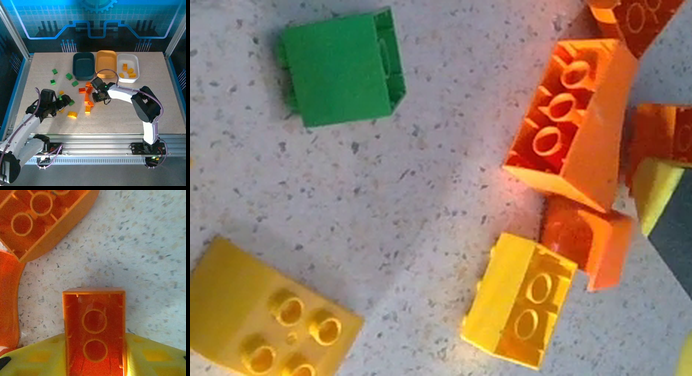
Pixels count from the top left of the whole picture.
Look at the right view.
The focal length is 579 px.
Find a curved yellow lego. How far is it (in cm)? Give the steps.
Location: (260, 319)
Edge pixels: (234, 371), (289, 277)
Apparent span = √((289 − 234)² + (371 − 277)²) = 109 px
Physical span ≈ 3.1 cm
Distance = focal length × physical span / apparent span = 579 × 3.1 / 109 = 16.5 cm
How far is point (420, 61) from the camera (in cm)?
21.8
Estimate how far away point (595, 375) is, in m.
0.31
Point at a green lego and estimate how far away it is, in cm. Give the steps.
Location: (341, 67)
Edge pixels: (331, 18), (351, 120)
Apparent span = √((351 − 331)² + (120 − 18)²) = 104 px
Physical span ≈ 3.1 cm
Distance = focal length × physical span / apparent span = 579 × 3.1 / 104 = 17.3 cm
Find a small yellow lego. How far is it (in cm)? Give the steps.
Location: (526, 298)
Edge pixels: (497, 355), (539, 245)
Apparent span = √((539 − 497)² + (355 − 245)²) = 118 px
Physical span ≈ 4.7 cm
Distance = focal length × physical span / apparent span = 579 × 4.7 / 118 = 23.1 cm
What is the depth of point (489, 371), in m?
0.26
